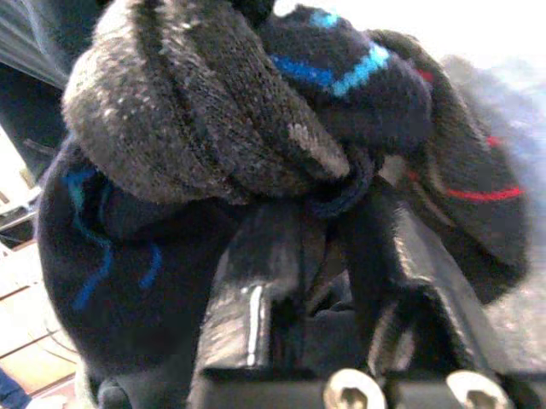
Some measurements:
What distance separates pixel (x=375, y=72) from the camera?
Pixel (x=375, y=72) sits about 2.4 inches away.

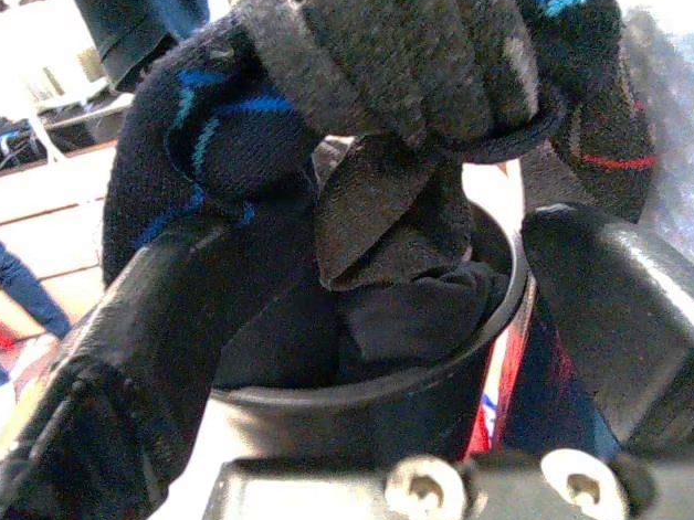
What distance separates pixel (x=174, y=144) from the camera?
Pixel (x=174, y=144) sits about 3.1 inches away.

